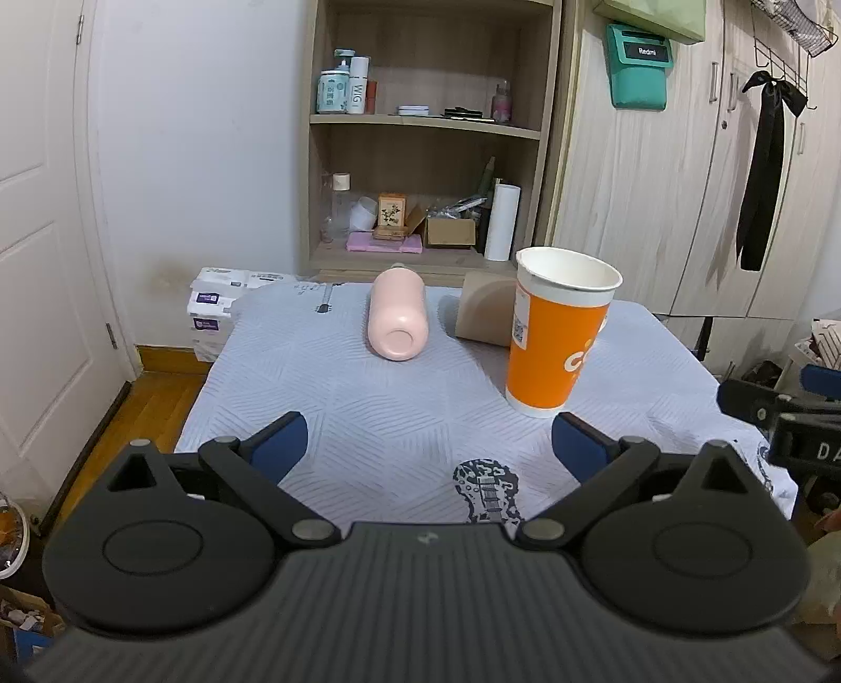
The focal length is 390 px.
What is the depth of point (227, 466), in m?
0.08
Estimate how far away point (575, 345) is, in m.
0.29
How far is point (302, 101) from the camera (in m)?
0.64
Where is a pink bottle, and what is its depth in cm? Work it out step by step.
Location: (397, 321)
Edges: (367, 313), (427, 313)
Span in pixels = 427 − 367 = 60 px
Real span ≈ 5.8 cm
Distance from the camera = focal length × real span / span in pixels = 390 × 5.8 / 60 = 37.7 cm
